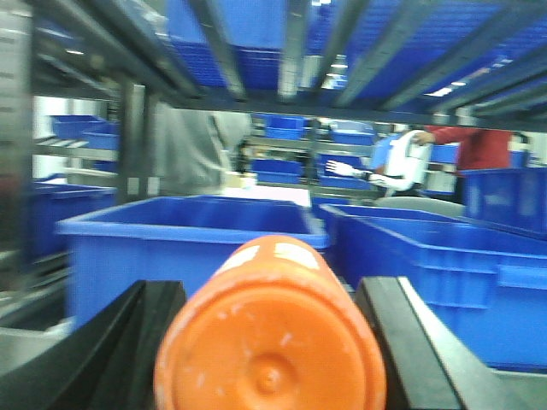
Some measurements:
From the viewpoint of this photo, the orange cylinder near (274, 334) is 0.09 m away.
From the viewpoint of this photo, the surface at (375, 254) is 0.73 m away.
From the viewpoint of this photo, the surface at (220, 86) is 1.10 m away.
